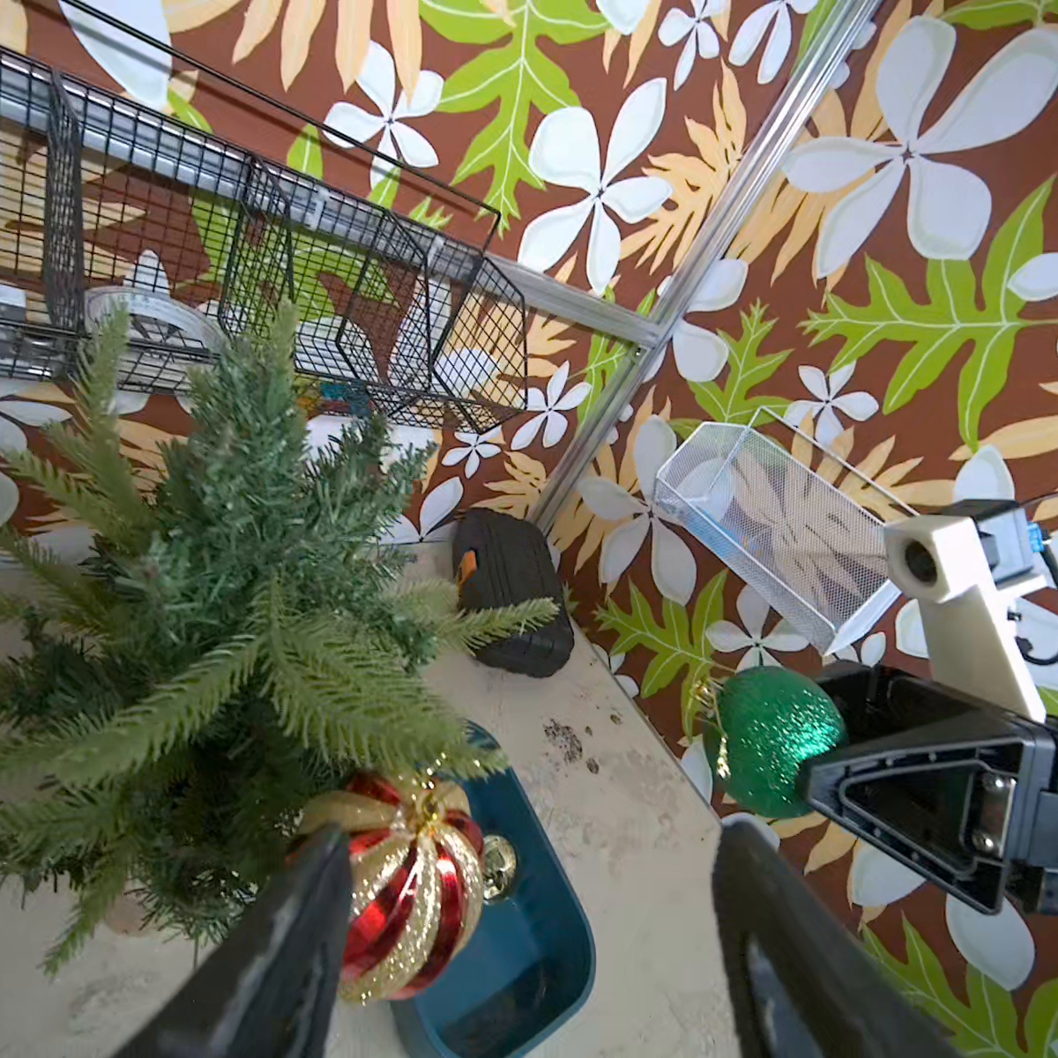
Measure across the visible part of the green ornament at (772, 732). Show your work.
True size: about 5.5 cm
Endpoints: (738, 801), (802, 676)
Apparent size = sqrt((802 - 738)^2 + (801 - 676)^2) = 140 px
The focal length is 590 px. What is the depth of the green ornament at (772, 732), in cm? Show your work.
Depth = focal length * true size / apparent size = 590 * 5.5 / 140 = 23.2 cm
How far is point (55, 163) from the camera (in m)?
0.34
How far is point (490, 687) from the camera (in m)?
0.74
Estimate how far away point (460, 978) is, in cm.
48.1
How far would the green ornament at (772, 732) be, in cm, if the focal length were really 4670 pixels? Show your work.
Depth = focal length * true size / apparent size = 4670 * 5.5 / 140 = 183.5 cm
